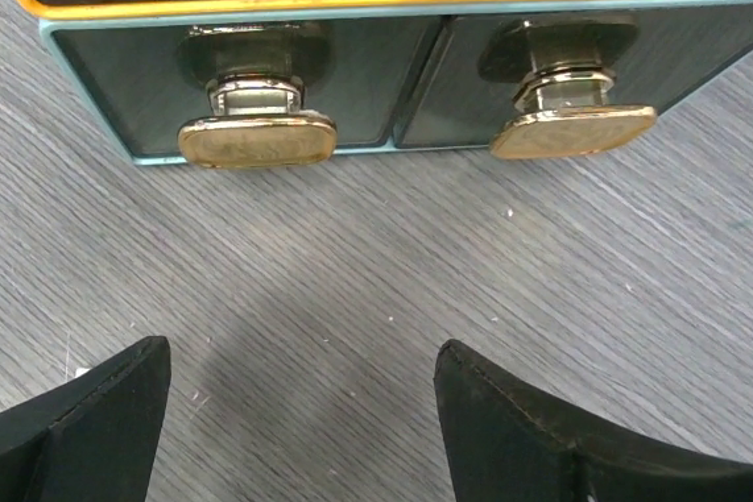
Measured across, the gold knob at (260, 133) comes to 0.02m.
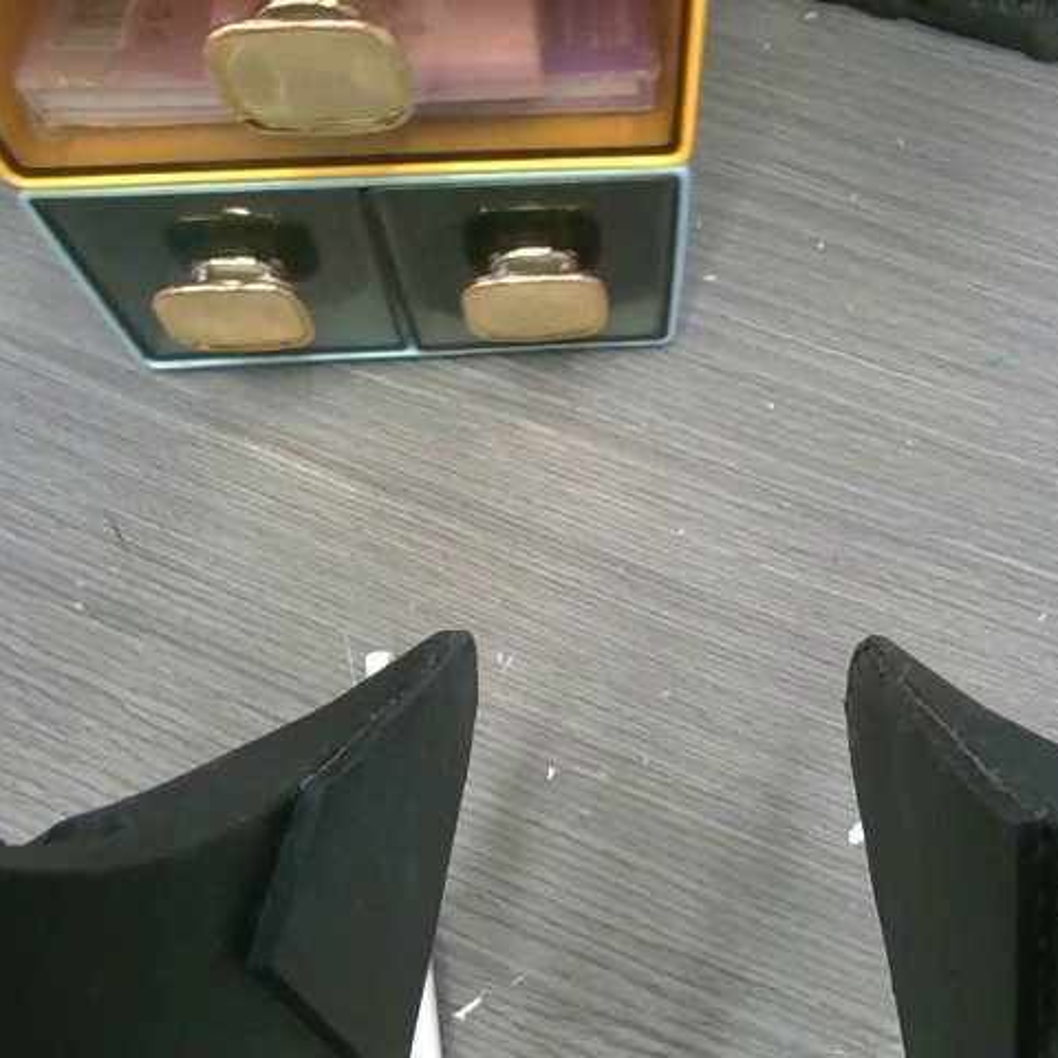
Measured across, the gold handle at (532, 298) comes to 0.03m.
